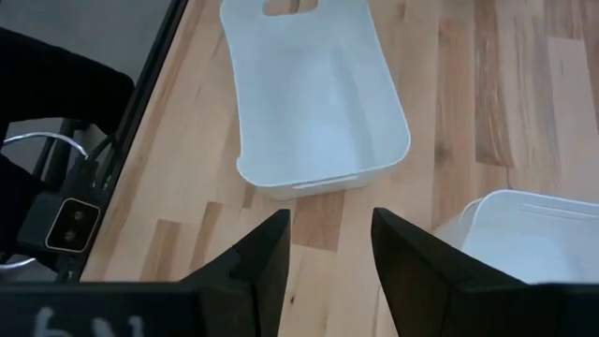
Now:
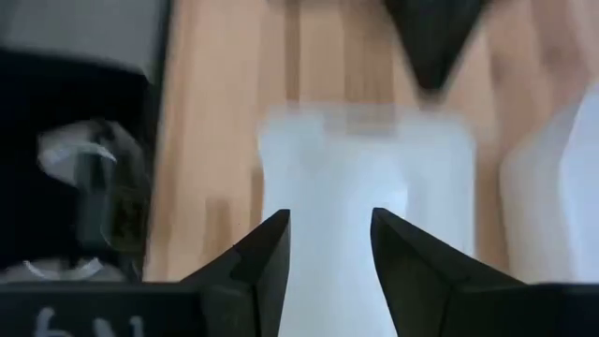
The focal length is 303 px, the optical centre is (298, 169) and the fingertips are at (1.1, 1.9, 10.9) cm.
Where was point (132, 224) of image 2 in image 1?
[79, 231]
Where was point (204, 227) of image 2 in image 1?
[150, 247]
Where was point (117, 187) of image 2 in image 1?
[73, 192]
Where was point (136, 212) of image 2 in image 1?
[86, 219]
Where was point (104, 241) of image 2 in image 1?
[45, 243]
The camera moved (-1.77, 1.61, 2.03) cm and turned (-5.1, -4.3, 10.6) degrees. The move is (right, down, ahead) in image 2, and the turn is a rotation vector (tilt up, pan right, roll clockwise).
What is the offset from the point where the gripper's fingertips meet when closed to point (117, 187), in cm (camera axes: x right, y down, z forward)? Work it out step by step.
In image 1: (73, 192)
Lens distortion: small, but the point shifts too little to triangulate reliably
Depth ≈ 27.7 cm
Right of the camera ≈ -16.7 cm
Down from the camera ≈ 1.7 cm
Offset = (right, down, depth) - fingertips = (-16.7, 1.7, 27.7) - (1.1, 1.9, 10.9) = (-17.8, -0.2, 16.8) cm
Between the fingers? no
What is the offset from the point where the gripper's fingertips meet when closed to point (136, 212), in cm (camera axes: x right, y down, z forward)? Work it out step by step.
In image 1: (86, 219)
Lens distortion: small, but the point shifts too little to triangulate reliably
Depth ≈ 28.3 cm
Right of the camera ≈ -15.3 cm
Down from the camera ≈ 4.0 cm
Offset = (right, down, depth) - fingertips = (-15.3, 4.0, 28.3) - (1.1, 1.9, 10.9) = (-16.4, 2.1, 17.4) cm
Between the fingers? no
